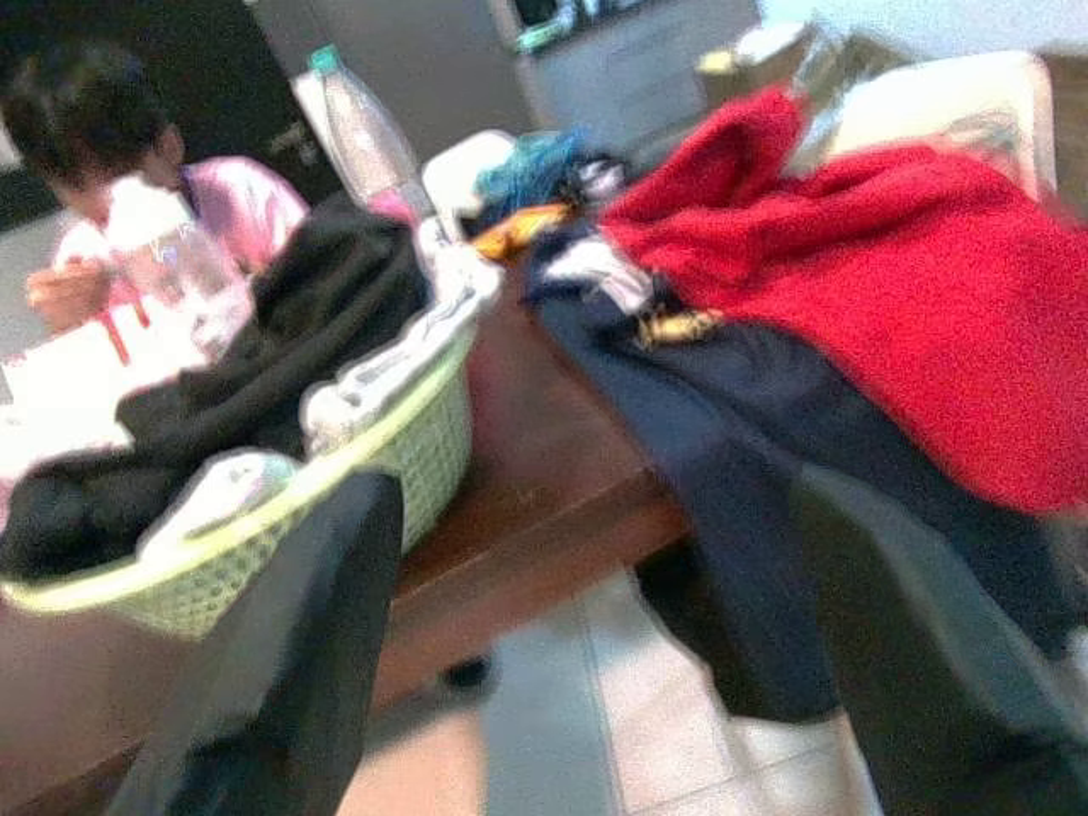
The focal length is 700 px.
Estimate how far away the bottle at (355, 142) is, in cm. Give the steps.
Actual size ≈ 7.8 cm
Edges: (333, 154), (395, 123)
Size in pixels = √((395 - 333)² + (154 - 123)²) = 69 px
Depth = focal length × actual size / size in pixels = 700 × 7.8 / 69 = 79.1 cm
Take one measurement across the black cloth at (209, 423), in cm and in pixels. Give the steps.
Actual size ≈ 25.5 cm
Edges: (43, 577), (411, 237)
Size in pixels = √((411 - 43)² + (577 - 237)²) = 501 px
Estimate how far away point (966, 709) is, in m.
0.065
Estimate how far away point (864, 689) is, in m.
0.084
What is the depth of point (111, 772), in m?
0.367
